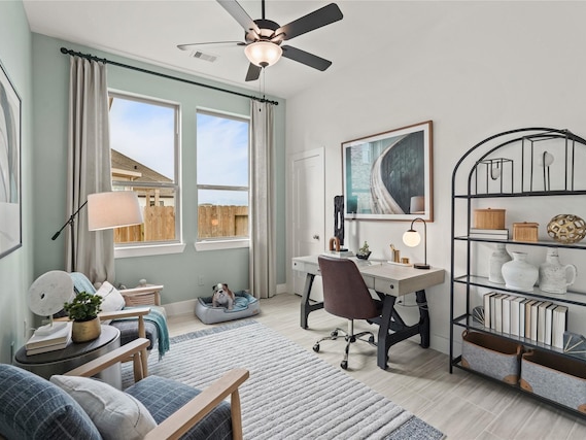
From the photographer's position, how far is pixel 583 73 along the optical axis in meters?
2.05

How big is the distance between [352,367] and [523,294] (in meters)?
1.32

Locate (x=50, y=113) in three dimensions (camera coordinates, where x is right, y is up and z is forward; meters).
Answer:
(-2.33, 1.02, 3.12)

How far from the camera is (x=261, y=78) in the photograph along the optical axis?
4.03 m

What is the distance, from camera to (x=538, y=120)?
2.25 metres

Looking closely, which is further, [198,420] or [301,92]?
[301,92]

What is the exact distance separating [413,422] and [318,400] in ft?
1.91

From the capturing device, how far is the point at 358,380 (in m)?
2.36

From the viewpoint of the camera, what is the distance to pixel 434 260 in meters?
2.93

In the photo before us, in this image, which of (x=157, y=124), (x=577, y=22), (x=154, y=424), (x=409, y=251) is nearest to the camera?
(x=154, y=424)

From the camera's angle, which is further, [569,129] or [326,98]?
[326,98]

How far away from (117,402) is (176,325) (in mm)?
2557

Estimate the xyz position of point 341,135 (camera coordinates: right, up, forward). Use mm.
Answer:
(578, 1005, 3838)

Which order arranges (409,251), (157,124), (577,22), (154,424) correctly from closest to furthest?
(154,424) < (577,22) < (409,251) < (157,124)

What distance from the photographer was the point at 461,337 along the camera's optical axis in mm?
2546

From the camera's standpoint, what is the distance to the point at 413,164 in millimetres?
3060

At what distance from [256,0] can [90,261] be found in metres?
2.84

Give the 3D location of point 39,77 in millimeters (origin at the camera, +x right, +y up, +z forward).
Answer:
(-2382, 1338, 3052)

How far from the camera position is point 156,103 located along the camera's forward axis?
3.77 meters

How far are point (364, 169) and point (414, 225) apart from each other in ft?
2.80

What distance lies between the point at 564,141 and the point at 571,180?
10.3 inches

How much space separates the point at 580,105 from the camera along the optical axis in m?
2.06

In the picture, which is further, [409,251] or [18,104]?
[409,251]
